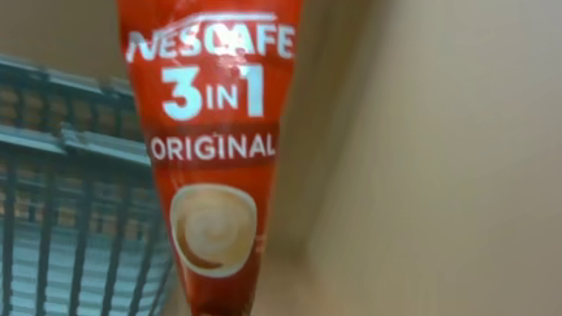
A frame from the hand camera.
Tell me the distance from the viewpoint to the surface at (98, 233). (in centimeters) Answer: 40.3
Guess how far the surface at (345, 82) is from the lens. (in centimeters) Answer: 82.5
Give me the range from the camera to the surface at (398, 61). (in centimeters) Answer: 68.7
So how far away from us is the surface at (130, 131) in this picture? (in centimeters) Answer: 61.8
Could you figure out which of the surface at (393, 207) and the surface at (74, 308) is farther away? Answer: surface at (393, 207)
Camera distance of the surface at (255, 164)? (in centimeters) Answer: 7.2
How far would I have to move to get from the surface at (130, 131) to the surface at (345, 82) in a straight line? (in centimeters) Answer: 41.4
